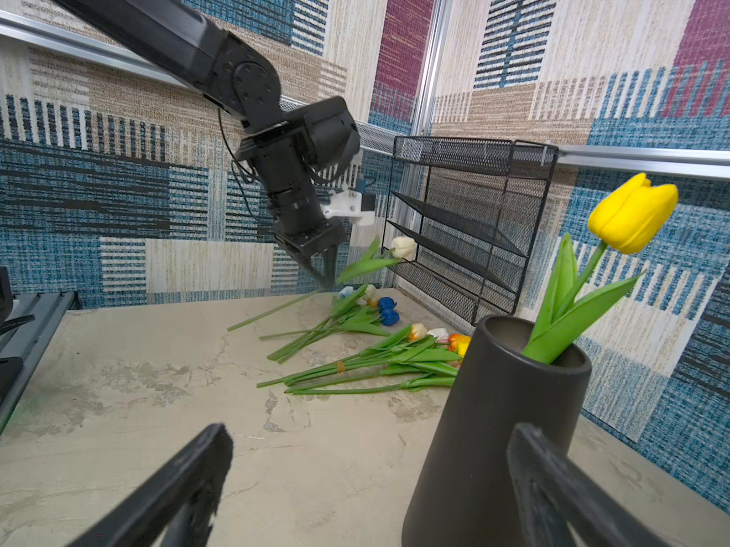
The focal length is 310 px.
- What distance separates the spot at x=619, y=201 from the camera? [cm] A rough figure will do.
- 19 cm
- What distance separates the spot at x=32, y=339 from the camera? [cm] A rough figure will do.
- 45 cm
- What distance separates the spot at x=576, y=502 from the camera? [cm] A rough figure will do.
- 7 cm
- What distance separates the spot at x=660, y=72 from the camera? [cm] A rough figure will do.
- 43 cm
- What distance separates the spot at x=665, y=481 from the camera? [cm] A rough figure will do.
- 40 cm
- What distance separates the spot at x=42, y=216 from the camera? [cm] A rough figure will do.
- 54 cm
